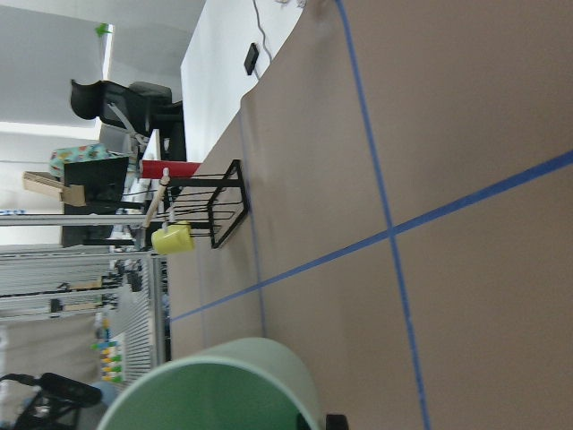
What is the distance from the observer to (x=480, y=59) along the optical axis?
396 mm

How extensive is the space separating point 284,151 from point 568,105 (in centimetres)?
48.4

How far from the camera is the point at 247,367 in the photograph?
6.99 inches

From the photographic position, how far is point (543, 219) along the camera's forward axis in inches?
13.62

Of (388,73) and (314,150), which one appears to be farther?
(314,150)

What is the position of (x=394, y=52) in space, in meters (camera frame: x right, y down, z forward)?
(0.130, -0.194, 0.498)

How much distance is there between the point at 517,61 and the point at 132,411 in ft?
1.295

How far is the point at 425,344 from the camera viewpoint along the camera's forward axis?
461 mm

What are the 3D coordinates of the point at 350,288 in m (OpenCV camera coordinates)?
(0.090, 0.105, 0.581)

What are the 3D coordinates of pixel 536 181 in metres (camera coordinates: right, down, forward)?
(0.213, -0.027, 0.351)

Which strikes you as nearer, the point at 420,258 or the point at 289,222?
the point at 420,258

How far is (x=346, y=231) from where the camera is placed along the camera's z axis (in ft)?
1.931

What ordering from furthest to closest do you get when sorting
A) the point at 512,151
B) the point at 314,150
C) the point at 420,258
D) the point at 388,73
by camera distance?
the point at 314,150, the point at 388,73, the point at 420,258, the point at 512,151

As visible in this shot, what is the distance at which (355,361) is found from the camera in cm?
57.1

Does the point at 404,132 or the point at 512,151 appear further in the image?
the point at 404,132

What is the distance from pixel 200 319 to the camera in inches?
48.00

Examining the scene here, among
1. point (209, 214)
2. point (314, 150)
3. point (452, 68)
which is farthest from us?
point (209, 214)

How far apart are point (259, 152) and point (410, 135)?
422mm

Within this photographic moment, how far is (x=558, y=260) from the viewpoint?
0.336 meters

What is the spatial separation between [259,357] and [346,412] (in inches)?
18.35

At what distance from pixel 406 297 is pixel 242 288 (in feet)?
1.680

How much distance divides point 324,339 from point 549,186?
1.322 ft

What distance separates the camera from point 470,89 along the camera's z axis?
0.407 meters
